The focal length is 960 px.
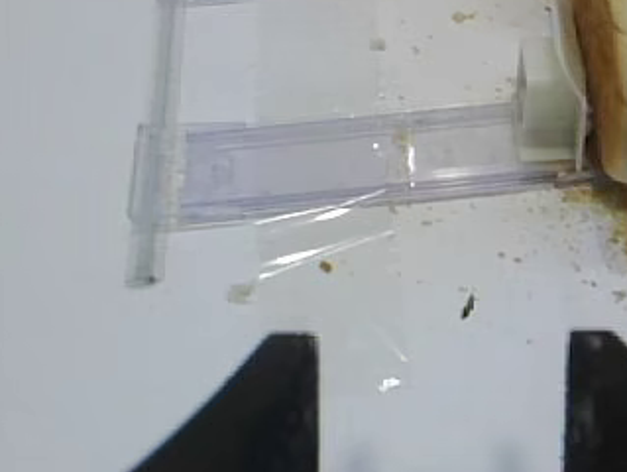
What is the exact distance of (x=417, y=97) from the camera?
34.0 centimetres

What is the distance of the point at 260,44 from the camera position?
1.196 ft

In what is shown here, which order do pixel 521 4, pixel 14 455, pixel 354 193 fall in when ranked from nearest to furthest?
pixel 14 455, pixel 354 193, pixel 521 4

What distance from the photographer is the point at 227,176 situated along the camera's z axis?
33.6 centimetres

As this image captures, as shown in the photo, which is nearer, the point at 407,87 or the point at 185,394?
the point at 185,394

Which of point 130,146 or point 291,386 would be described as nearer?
point 291,386

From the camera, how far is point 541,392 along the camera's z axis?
28.0 centimetres

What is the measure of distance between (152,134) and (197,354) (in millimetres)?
88

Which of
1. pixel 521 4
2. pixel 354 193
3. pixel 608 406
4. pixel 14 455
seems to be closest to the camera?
pixel 608 406

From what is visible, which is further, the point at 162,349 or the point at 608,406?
the point at 162,349

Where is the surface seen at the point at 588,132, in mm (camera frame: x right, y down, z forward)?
(85, -32, 291)

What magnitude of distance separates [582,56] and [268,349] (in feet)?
0.656

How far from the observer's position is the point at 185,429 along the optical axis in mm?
95

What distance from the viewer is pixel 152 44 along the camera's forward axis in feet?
1.222

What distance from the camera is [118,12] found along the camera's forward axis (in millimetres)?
383

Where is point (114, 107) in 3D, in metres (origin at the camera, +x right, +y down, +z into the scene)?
(-0.071, -0.047, 0.359)

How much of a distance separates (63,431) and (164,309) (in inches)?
1.77

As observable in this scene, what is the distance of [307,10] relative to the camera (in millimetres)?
370

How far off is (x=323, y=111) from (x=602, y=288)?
117 mm

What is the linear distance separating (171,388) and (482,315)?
0.315 feet

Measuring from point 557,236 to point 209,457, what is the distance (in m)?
0.233

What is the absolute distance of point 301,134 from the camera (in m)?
0.340

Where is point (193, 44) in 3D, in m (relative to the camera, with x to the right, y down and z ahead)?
(-0.045, -0.073, 0.369)
